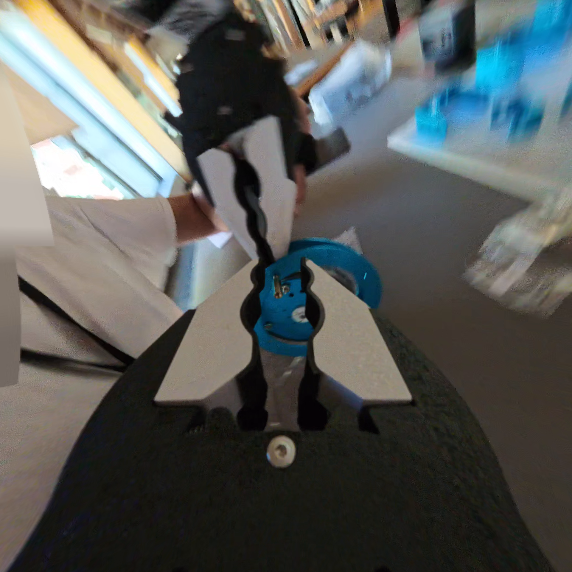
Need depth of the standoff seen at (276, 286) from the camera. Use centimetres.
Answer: around 17.1 cm
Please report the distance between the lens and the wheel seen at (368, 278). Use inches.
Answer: around 7.6 in
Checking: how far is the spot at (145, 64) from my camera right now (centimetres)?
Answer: around 397.0 cm
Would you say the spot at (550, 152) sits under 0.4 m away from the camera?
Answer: yes
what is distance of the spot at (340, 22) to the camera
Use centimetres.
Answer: around 212.6 cm
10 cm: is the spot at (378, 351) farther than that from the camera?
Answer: no
